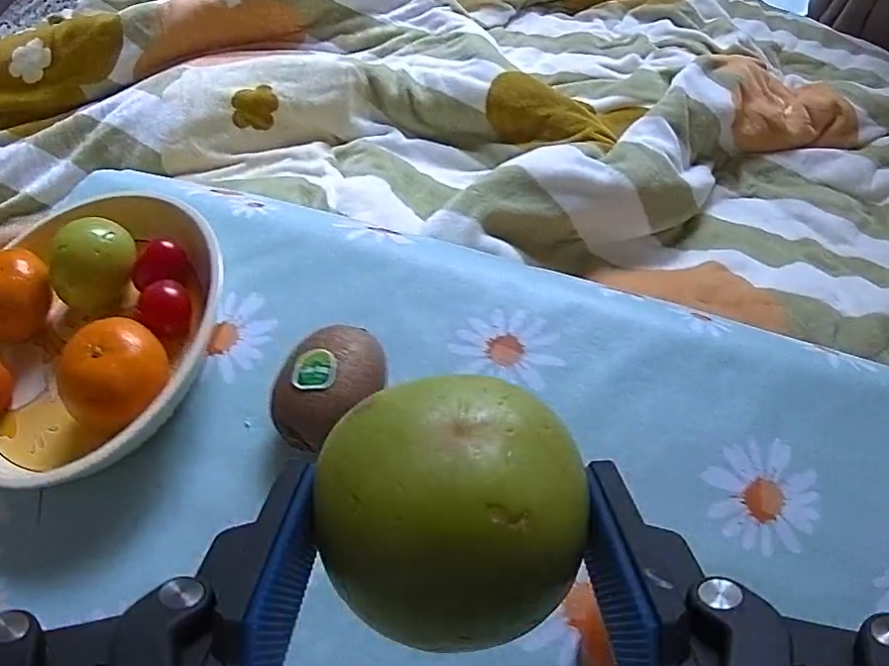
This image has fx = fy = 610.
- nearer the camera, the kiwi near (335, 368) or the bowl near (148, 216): the kiwi
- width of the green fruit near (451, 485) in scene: 0.047 meters
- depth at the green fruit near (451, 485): 0.091 meters
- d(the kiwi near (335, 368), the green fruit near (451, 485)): 0.177 meters
